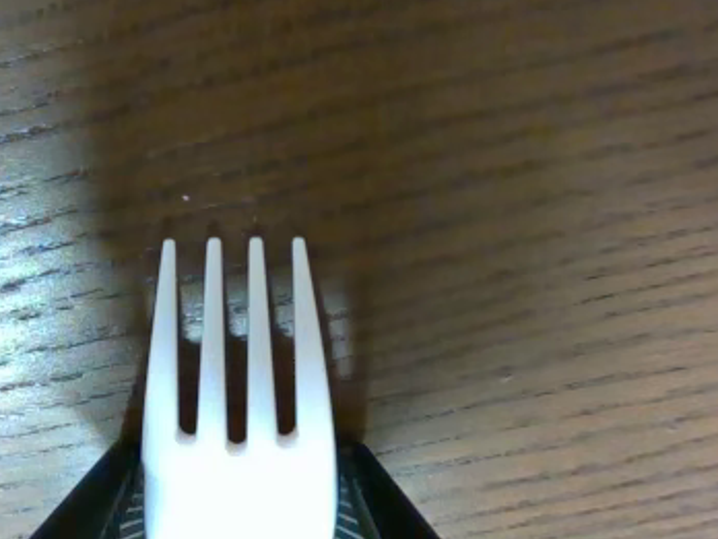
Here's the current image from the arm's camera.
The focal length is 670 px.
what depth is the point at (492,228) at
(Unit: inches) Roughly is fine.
3 inches
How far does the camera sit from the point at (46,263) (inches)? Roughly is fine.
3 inches
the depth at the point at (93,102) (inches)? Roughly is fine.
3 inches
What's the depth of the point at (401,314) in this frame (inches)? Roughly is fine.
3 inches
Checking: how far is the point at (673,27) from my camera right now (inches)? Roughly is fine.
3 inches
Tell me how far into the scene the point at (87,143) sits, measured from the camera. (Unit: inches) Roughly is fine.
3 inches
